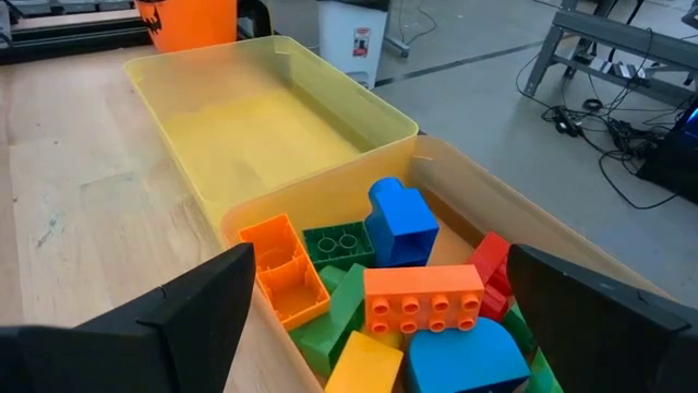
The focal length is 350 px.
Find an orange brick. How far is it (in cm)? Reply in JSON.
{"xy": [420, 298], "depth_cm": 18.8}
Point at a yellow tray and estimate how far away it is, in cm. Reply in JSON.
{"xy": [267, 118], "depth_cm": 41.3}
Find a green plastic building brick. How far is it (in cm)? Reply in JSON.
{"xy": [340, 247], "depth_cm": 26.0}
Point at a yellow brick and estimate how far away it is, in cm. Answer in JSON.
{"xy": [366, 367], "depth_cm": 19.0}
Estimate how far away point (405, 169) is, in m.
0.305
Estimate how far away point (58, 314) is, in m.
0.228
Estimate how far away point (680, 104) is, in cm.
202.8
